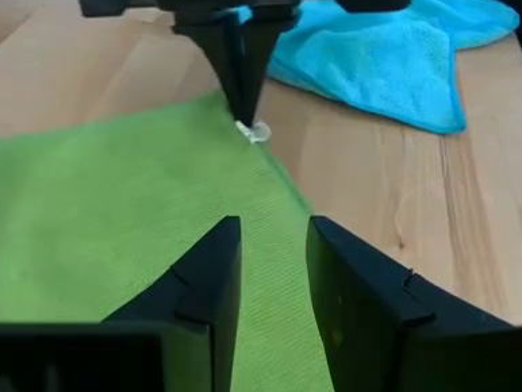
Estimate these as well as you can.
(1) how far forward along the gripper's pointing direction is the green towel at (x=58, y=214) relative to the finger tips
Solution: 11.5cm
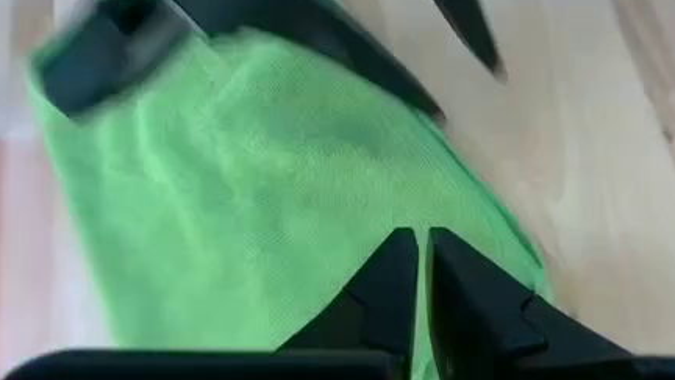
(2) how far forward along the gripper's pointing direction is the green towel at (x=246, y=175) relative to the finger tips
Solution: 14.2cm
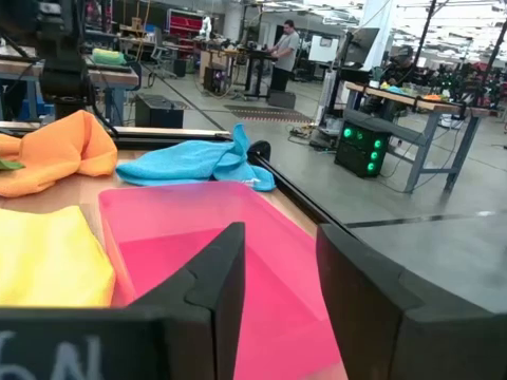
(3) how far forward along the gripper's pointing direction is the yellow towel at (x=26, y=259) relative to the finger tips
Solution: 21.0cm
